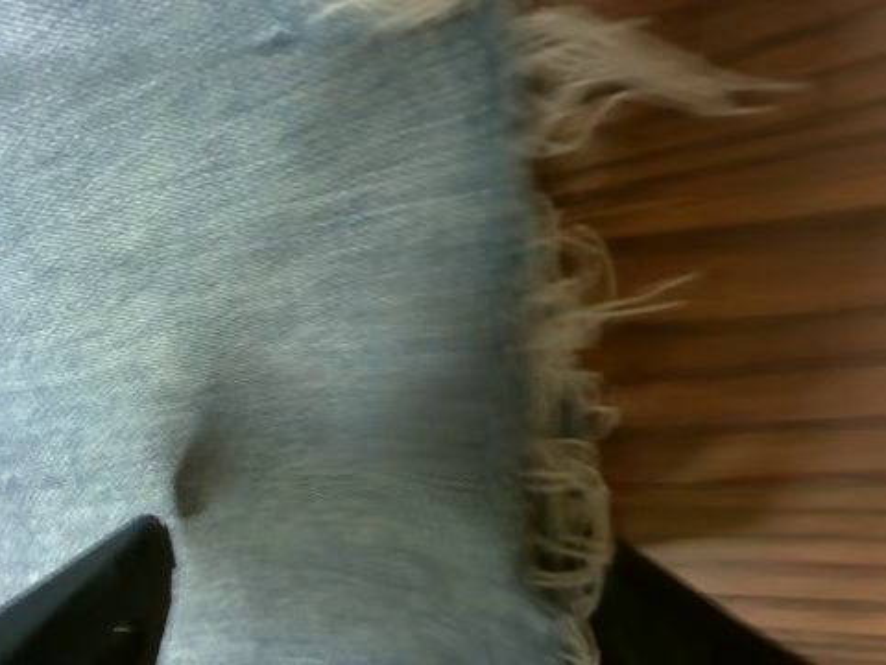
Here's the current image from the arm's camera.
(1) What's the offset between my fingertips and the denim, per axis of my own frame? Report lengths in inches. Reply in plain English.
Solution: 1.1in to the left, 2.0in up and 0.4in forward in the hand's frame.
